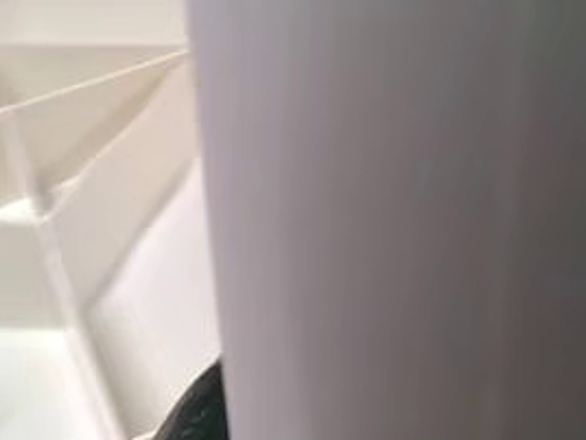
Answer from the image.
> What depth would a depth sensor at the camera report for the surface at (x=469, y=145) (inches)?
About 2.0in
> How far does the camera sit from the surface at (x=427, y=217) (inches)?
About 2.1in
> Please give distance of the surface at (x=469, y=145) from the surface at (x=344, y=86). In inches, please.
About 0.3in
